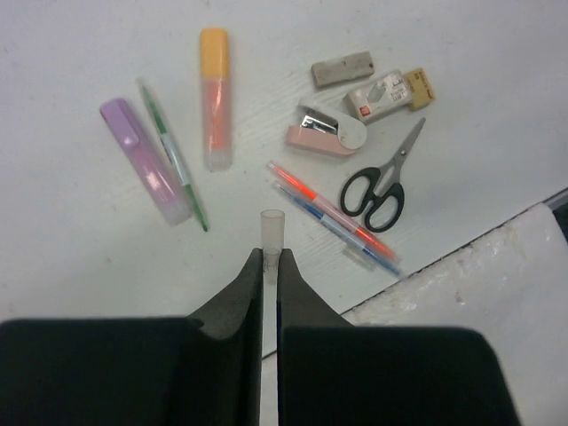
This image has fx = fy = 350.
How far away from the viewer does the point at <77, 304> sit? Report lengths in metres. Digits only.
0.309
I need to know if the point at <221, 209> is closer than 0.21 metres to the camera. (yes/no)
no
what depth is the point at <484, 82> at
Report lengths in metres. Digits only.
0.328
